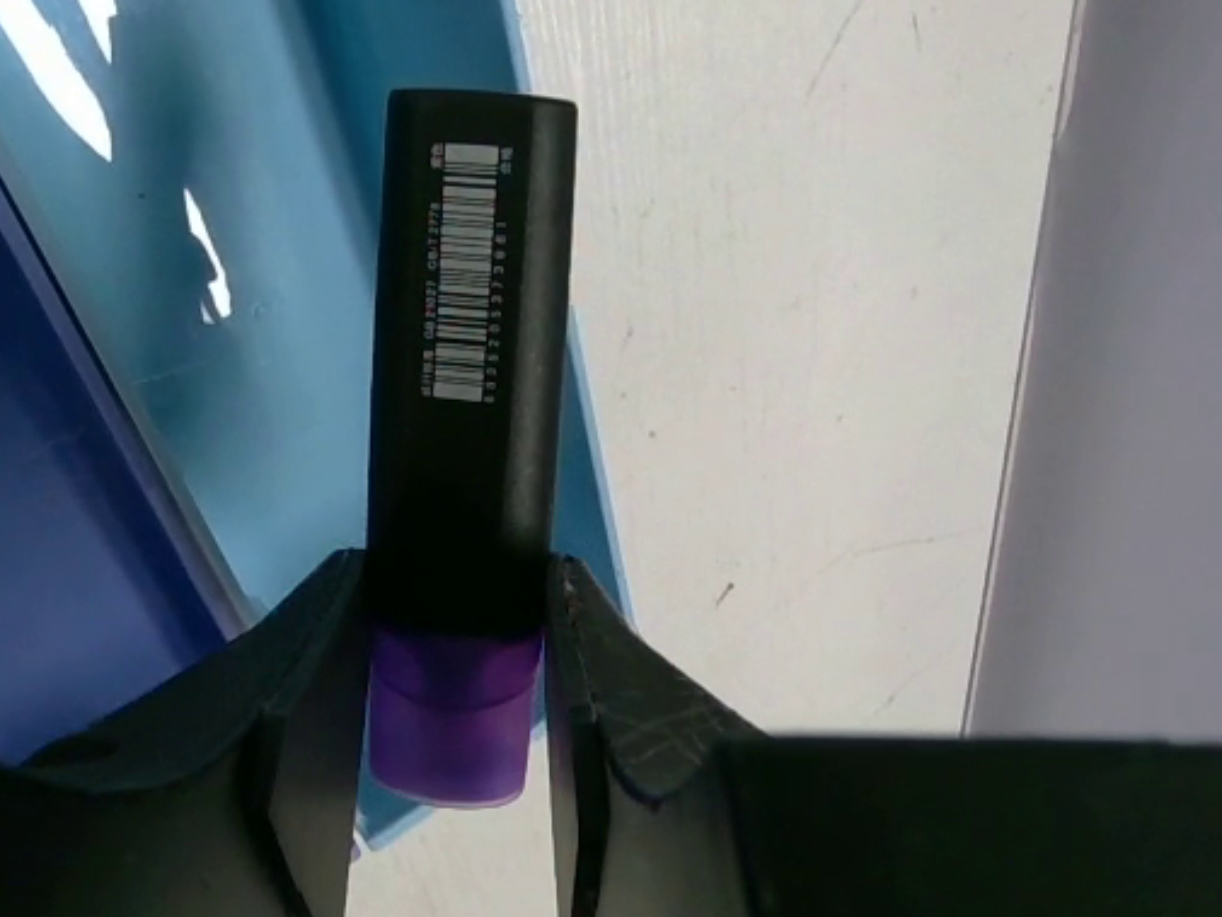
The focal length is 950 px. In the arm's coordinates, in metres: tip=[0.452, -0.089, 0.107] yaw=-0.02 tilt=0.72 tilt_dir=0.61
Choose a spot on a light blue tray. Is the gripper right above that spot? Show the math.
Light blue tray: pixel (175, 59)
Where the gripper would land: (458, 575)
Error right in the picture ≈ -0.005 m
Error up in the picture ≈ 0.070 m
Picture right, in the arm's axes = (cos(yaw), sin(yaw)) = (cos(-0.02), sin(-0.02)) = (1.000, -0.020)
Picture up, in the arm's axes = (-sin(yaw), cos(yaw)) = (0.020, 1.000)
Move = error right × picture right + error up × picture up = -0.005 × (1.000, -0.020) + 0.070 × (0.020, 1.000) = (-0.004, 0.070) m
Goal = tip + move = (0.452, -0.089) + (-0.004, 0.070) = (0.448, -0.019) m
Distance to move = √((-0.004)² + 0.070²) = 0.070 m
Lined up (within 0.02 m)? 0.070 ≥ 0.02, so no
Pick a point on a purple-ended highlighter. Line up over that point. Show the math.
Purple-ended highlighter: pixel (480, 163)
Where the gripper would land: (458, 575)
Error right in the picture ≈ 0.001 m
Error up in the picture ≈ 0.063 m
Picture right, in the arm's axes = (cos(yaw), sin(yaw)) = (cos(-0.02), sin(-0.02)) = (1.000, -0.020)
Picture up, in the arm's axes = (-sin(yaw), cos(yaw)) = (0.020, 1.000)
Move = error right × picture right + error up × picture up = 0.001 × (1.000, -0.020) + 0.063 × (0.020, 1.000) = (0.002, 0.063) m
Goal = tip + move = (0.452, -0.089) + (0.002, 0.063) = (0.454, -0.026) m
Distance to move = √(0.002² + 0.063²) = 0.063 m
Lined up before the move (within 0.02 m)? 0.063 ≥ 0.02, so no
